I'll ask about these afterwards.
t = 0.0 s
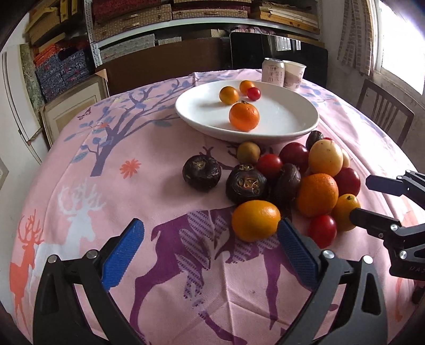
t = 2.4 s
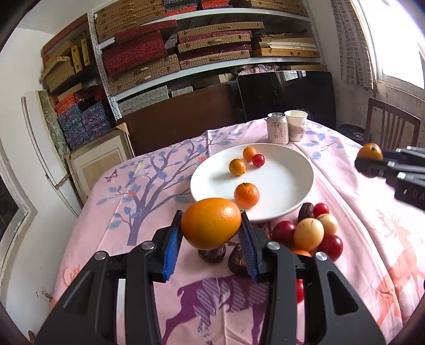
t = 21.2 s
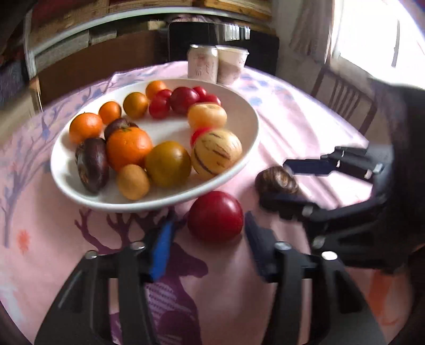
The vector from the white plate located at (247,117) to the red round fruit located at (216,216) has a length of five inches.
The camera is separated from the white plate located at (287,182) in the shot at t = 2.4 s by twelve inches.
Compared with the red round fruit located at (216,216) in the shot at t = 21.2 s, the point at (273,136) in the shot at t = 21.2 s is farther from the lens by four inches.
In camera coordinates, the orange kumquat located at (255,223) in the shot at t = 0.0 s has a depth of five inches.
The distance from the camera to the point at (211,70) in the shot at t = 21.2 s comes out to eleven inches.
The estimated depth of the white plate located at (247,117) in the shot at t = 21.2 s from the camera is seven inches.
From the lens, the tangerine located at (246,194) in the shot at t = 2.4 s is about ten inches away.
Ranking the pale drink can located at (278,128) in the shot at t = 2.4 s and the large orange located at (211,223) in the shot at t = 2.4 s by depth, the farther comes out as the pale drink can.
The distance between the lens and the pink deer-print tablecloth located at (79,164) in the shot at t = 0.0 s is nine inches.
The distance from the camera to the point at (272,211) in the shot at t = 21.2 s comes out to five inches.
